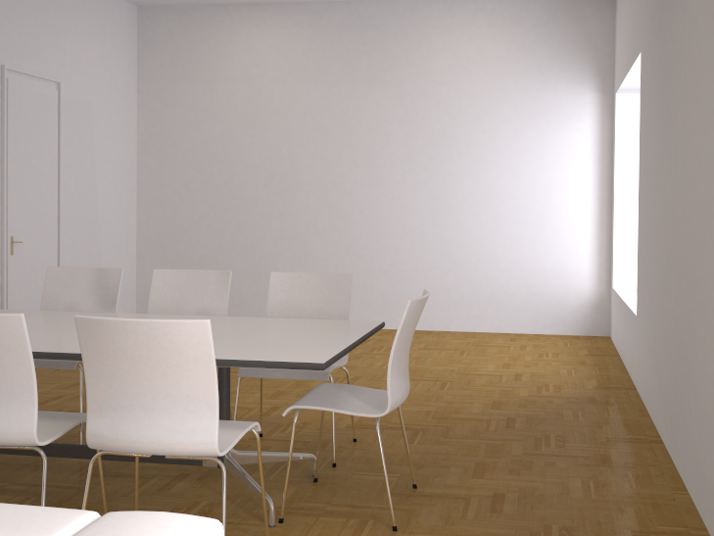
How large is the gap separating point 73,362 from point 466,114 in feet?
17.9

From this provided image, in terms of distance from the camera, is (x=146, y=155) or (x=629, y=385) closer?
(x=629, y=385)

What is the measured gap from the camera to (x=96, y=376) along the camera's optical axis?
9.92 ft

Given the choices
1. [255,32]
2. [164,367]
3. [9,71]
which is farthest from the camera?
[255,32]

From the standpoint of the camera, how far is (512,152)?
890 centimetres

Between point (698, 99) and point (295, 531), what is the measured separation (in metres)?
2.53

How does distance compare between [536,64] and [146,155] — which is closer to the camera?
[536,64]

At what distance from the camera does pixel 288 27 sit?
9.33 m

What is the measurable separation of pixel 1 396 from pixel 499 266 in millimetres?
6516

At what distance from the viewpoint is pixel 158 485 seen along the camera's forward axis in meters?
4.13

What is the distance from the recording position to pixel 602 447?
4.73 m

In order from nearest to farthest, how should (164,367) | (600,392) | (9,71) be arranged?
(164,367), (600,392), (9,71)

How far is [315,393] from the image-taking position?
3.86 metres

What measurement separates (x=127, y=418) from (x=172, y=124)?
23.3ft

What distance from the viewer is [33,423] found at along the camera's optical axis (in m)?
3.11

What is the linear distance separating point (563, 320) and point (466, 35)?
3.13m

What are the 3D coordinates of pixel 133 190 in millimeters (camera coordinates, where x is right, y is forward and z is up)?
(-2469, 9758, 863)

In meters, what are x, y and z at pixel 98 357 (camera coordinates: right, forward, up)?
(-0.86, 2.99, -0.30)

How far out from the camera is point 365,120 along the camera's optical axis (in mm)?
9209

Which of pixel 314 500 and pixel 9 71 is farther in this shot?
pixel 9 71

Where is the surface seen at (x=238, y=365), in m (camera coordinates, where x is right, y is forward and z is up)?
(-0.44, 3.30, -0.36)

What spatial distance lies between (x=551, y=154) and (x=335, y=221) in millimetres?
2401

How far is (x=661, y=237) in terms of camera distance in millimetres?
4963
